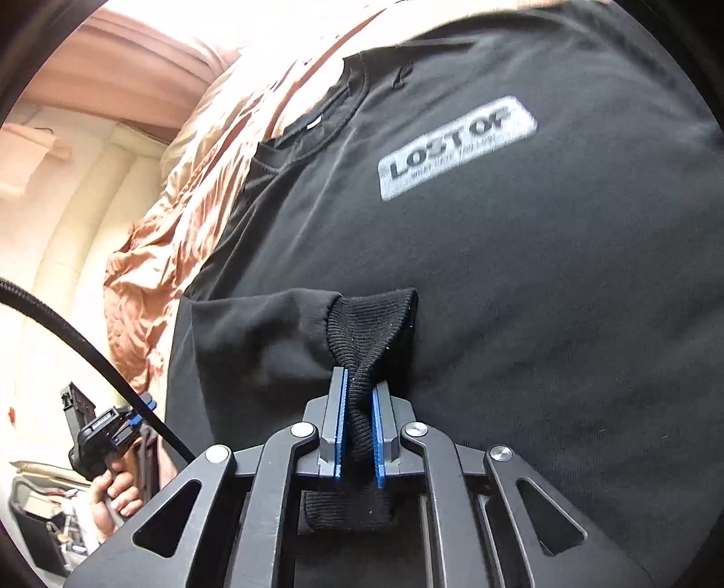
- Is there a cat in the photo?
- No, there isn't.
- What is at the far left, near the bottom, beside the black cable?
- A hand holding another gripper
- Who's farther from the camera here, the black sweatshirt seen at (x=498, y=272) or the spot at (x=238, y=352)?
- The spot at (x=238, y=352)
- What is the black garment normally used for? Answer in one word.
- Wearing
- Tell me how far into the scene the ribbed black cuff seen at (x=376, y=326) sits, measured from the camera.
- 0.122 meters
